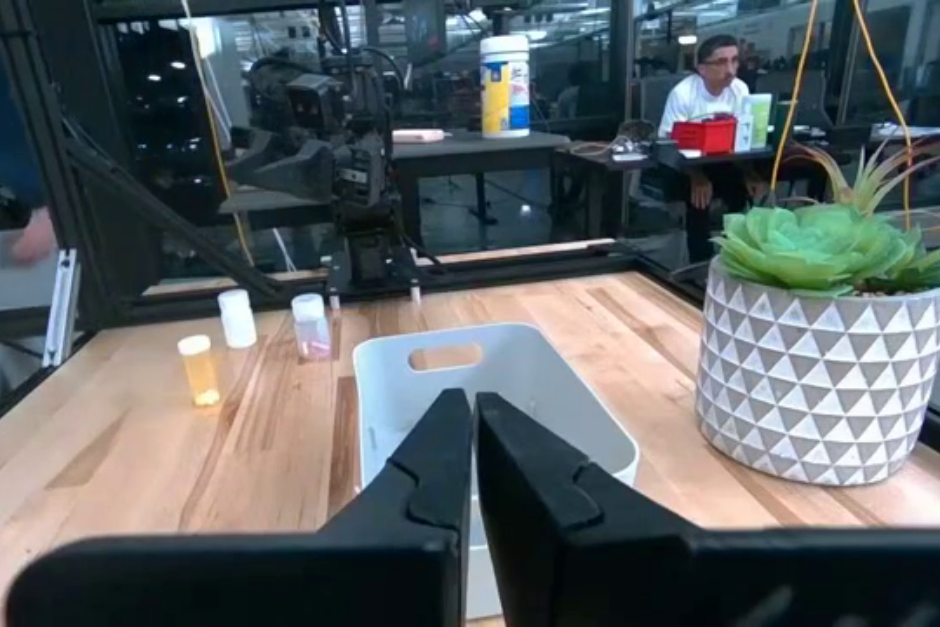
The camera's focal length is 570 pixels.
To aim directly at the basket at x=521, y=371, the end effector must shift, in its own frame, down.
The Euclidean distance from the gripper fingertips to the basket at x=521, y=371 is 0.336 m.
